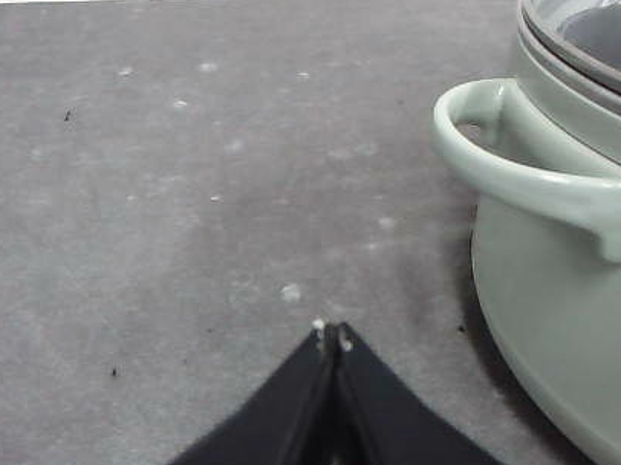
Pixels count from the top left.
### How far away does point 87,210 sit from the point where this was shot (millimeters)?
392

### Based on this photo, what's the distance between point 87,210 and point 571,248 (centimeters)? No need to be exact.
28

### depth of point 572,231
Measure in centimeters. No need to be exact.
19

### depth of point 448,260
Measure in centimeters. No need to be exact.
34

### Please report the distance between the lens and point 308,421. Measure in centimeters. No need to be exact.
10

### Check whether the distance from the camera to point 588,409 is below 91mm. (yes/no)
no

